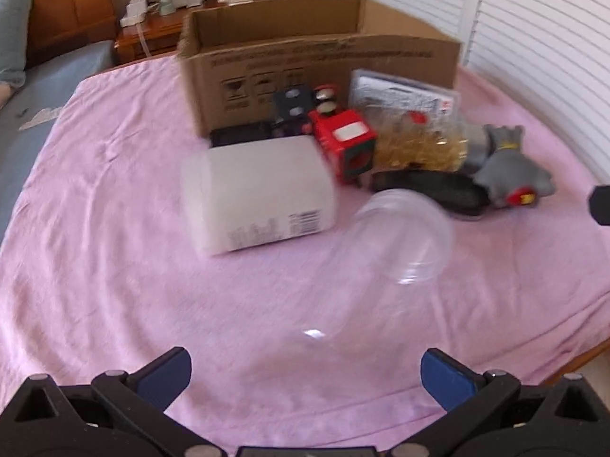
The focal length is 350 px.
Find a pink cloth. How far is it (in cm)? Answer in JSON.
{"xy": [122, 257], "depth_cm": 20.7}
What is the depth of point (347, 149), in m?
0.204
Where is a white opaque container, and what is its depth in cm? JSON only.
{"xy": [264, 196], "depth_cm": 18.4}
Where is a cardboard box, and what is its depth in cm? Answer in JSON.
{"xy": [320, 52], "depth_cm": 24.3}
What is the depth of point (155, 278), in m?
0.197
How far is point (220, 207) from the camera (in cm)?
17.9
